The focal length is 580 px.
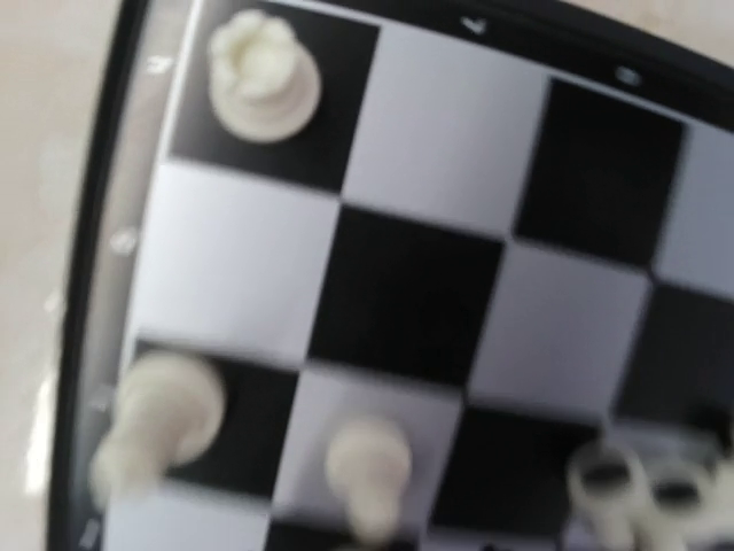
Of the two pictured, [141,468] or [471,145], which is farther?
[471,145]

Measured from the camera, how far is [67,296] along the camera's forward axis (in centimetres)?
10.1

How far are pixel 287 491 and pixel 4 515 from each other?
76 millimetres

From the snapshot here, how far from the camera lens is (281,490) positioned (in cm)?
11.0

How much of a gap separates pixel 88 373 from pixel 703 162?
0.126 meters

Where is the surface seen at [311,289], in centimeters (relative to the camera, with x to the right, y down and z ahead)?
(-0.9, 0.2, 10.4)

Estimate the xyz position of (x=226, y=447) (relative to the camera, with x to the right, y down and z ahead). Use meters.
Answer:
(-0.026, 0.033, 0.108)

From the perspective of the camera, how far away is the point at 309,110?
0.095 metres

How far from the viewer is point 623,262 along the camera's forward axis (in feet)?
0.353

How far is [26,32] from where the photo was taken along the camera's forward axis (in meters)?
0.106

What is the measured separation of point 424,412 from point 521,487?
0.090ft

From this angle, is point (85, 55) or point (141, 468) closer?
point (141, 468)

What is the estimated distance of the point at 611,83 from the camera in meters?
0.101

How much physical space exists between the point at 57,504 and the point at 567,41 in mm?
135

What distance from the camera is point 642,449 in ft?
0.378

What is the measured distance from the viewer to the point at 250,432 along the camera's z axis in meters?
0.107

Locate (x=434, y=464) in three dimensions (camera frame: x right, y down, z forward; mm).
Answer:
(14, 37, 112)

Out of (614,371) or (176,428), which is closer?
(176,428)

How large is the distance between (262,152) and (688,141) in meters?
0.082

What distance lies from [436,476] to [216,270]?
0.058 meters

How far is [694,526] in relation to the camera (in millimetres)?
99
